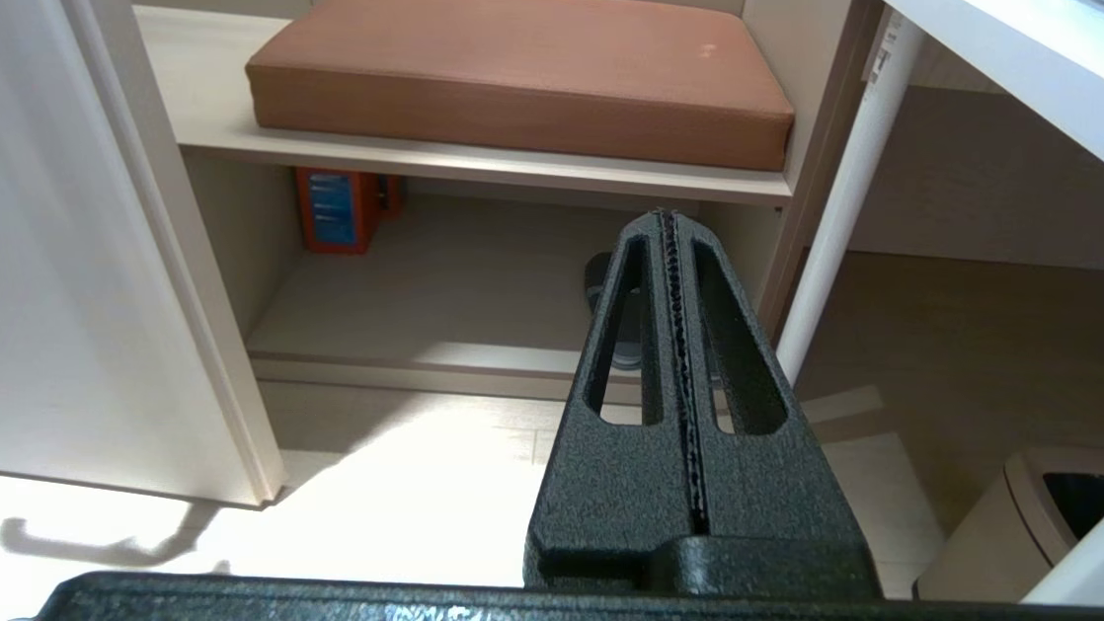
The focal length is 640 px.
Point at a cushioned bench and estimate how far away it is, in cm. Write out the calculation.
Position in the image: (521, 57)
Edge pixels: (263, 46), (782, 91)
Size in the image = √((782 - 263)² + (91 - 46)²) = 521 px
Physical size ≈ 66.2 cm
Depth = focal length × physical size / size in the image = 640 × 66.2 / 521 = 81.3 cm
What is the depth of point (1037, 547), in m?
0.64
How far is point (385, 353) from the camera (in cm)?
101.5
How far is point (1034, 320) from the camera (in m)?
1.34
